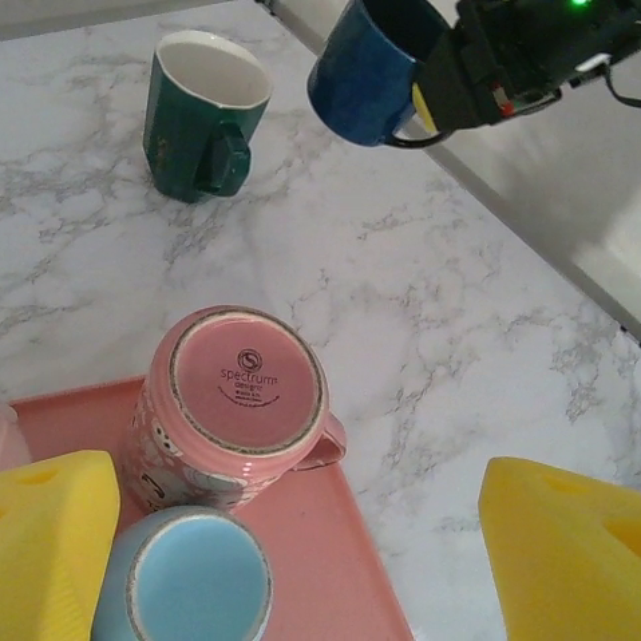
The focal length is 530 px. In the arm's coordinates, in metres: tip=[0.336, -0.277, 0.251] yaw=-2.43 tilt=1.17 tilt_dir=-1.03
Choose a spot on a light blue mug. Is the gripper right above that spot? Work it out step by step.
Light blue mug: pixel (197, 582)
Where the gripper would land: (167, 587)
Gap right in the image: about 0.011 m
Gap up in the image: about 0.002 m
Image right, in the arm's axes = (cos(yaw), sin(yaw)) = (cos(-2.43), sin(-2.43)) = (-0.757, -0.653)
Image up, in the arm's axes = (-sin(yaw), cos(yaw)) = (0.653, -0.757)
Move = gap right * image right + gap up * image up = 0.011 * (-0.757, -0.653) + 0.002 * (0.653, -0.757) = (-0.007, -0.009) m
Goal = tip + move = (0.336, -0.277) + (-0.007, -0.009) = (0.329, -0.286) m
Length of the move = sqrt((-0.007)^2 + (-0.009)^2) = 0.011 m
Lined up (within 0.02 m)? 0.011 < 0.02, so yes
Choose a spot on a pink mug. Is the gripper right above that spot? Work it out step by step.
Pink mug: pixel (237, 408)
Where the gripper would land: (167, 587)
Gap right in the image: about 0.018 m
Gap up in the image: about 0.072 m
Image right, in the arm's axes = (cos(yaw), sin(yaw)) = (cos(-2.43), sin(-2.43)) = (-0.757, -0.653)
Image up, in the arm's axes = (-sin(yaw), cos(yaw)) = (0.653, -0.757)
Move = gap right * image right + gap up * image up = 0.018 * (-0.757, -0.653) + 0.072 * (0.653, -0.757) = (0.033, -0.066) m
Goal = tip + move = (0.336, -0.277) + (0.033, -0.066) = (0.369, -0.343) m
Length of the move = sqrt(0.033^2 + (-0.066)^2) = 0.074 m
Lined up (within 0.02 m)? 0.074 >= 0.02, so no
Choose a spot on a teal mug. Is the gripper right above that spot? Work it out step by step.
Teal mug: pixel (192, 121)
Where the gripper would land: (167, 587)
Gap right in the image: about -0.028 m (as if seen from straight overhead; perspective puts the point's pixel right of the landing spot)
Gap up in the image: about 0.288 m
Image right, in the arm's axes = (cos(yaw), sin(yaw)) = (cos(-2.43), sin(-2.43)) = (-0.757, -0.653)
Image up, in the arm's axes = (-sin(yaw), cos(yaw)) = (0.653, -0.757)
Move = gap right * image right + gap up * image up = -0.028 * (-0.757, -0.653) + 0.288 * (0.653, -0.757) = (0.209, -0.200) m
Goal = tip + move = (0.336, -0.277) + (0.209, -0.200) = (0.545, -0.477) m
Length of the move = sqrt(0.209^2 + (-0.200)^2) = 0.289 m
Lined up (within 0.02 m)? 0.289 >= 0.02, so no
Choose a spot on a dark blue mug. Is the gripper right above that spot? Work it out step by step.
Dark blue mug: pixel (363, 74)
Where the gripper would land: (167, 587)
Gap right in the image: about 0.075 m
Gap up in the image: about 0.314 m
Image right, in the arm's axes = (cos(yaw), sin(yaw)) = (cos(-2.43), sin(-2.43)) = (-0.757, -0.653)
Image up, in the arm's axes = (-sin(yaw), cos(yaw)) = (0.653, -0.757)
Move = gap right * image right + gap up * image up = 0.075 * (-0.757, -0.653) + 0.314 * (0.653, -0.757) = (0.148, -0.287) m
Goal = tip + move = (0.336, -0.277) + (0.148, -0.287) = (0.484, -0.564) m
Length of the move = sqrt(0.148^2 + (-0.287)^2) = 0.323 m
Lined up (within 0.02 m)? 0.323 >= 0.02, so no
